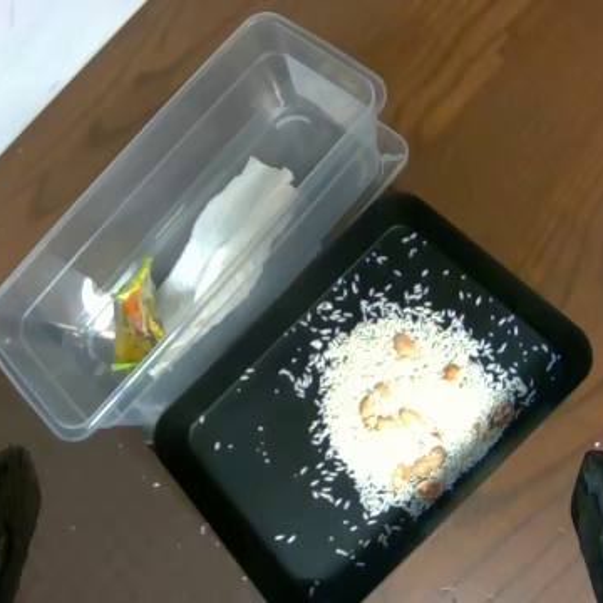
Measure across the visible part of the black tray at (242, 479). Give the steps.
Real span ≈ 28.5 cm
Edge pixels: (227, 546), (500, 267)
Span in the image = √((500 - 227)² + (546 - 267)²) = 390 px
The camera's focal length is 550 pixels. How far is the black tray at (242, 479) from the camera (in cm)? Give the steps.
Distance from the camera = focal length · real span / span in the image = 550 · 28.5 / 390 = 40.2 cm
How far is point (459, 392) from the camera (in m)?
0.389
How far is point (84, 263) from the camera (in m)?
0.431
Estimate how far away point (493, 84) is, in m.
0.453
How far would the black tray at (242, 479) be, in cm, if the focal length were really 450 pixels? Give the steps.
Distance from the camera = focal length · real span / span in the image = 450 · 28.5 / 390 = 32.9 cm
